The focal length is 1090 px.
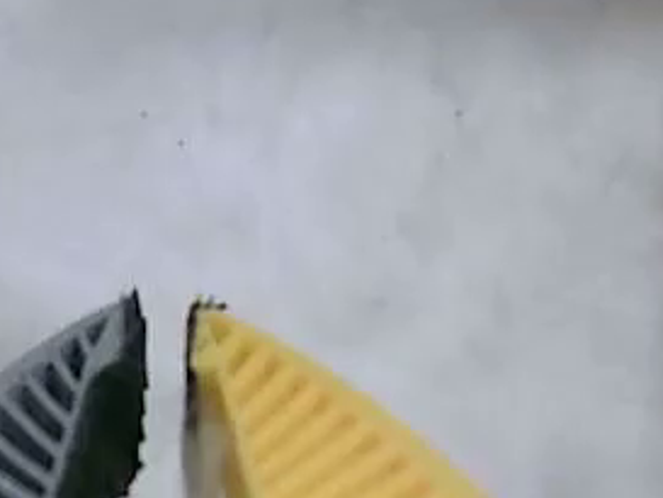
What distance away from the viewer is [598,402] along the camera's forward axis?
0.539 feet

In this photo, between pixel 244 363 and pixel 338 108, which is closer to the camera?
pixel 244 363

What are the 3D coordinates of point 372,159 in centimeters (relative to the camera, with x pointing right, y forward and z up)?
(0.7, 17.7, 1.4)

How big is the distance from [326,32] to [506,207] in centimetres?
4.2

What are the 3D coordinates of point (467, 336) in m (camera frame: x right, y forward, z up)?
(0.020, 0.168, -0.013)

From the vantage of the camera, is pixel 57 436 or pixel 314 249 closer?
pixel 57 436

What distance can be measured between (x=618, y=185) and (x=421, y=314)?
37mm

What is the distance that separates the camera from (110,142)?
17.9 cm

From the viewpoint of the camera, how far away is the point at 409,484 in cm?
10.3

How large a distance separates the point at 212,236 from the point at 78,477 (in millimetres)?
75

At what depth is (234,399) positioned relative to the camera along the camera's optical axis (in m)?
0.114

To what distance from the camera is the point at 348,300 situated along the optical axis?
0.170 m

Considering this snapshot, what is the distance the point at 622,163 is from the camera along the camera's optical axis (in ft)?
0.577

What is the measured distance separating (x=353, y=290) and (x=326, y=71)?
0.124 ft

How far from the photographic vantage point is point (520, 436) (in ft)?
0.535

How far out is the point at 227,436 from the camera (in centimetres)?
11.2

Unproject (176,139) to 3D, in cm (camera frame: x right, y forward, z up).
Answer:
(-2.6, 17.9, 1.8)

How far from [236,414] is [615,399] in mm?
72

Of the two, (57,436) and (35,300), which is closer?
(57,436)

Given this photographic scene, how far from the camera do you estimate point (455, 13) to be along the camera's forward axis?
18.5cm

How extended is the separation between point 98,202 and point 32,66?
2.9 centimetres
